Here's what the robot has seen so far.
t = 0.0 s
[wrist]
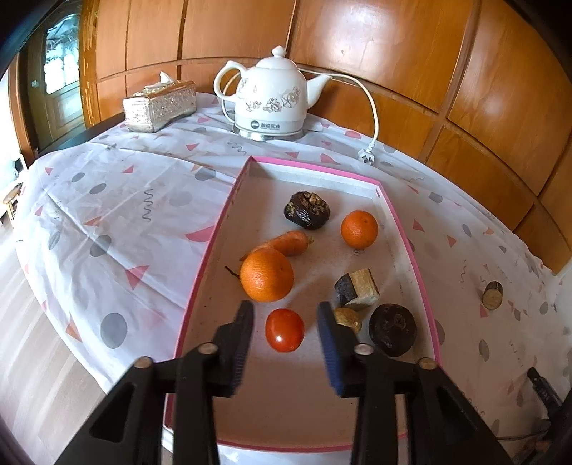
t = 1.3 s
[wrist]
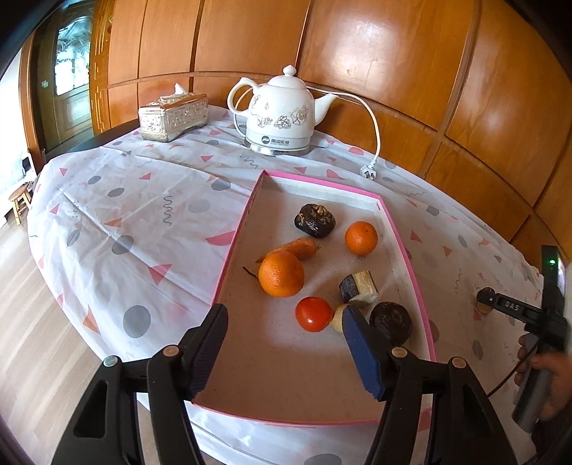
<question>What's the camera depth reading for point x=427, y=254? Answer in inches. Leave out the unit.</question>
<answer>12</answer>
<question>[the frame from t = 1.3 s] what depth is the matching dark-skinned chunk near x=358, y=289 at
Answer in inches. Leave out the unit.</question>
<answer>7</answer>
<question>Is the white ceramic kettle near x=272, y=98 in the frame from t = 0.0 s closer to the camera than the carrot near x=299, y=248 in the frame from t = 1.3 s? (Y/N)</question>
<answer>N</answer>
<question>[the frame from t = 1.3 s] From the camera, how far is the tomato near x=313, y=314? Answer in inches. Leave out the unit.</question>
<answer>7</answer>
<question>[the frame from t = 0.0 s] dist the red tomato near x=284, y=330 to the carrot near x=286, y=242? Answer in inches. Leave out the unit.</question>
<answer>3</answer>
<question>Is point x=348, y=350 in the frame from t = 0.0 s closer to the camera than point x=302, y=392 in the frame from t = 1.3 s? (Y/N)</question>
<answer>Y</answer>
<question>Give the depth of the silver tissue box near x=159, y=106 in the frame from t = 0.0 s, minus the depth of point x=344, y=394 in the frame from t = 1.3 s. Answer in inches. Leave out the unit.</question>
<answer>9</answer>
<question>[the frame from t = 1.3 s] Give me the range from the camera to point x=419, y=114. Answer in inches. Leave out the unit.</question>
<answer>15</answer>
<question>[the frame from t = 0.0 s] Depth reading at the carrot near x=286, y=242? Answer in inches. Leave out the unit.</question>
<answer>8</answer>
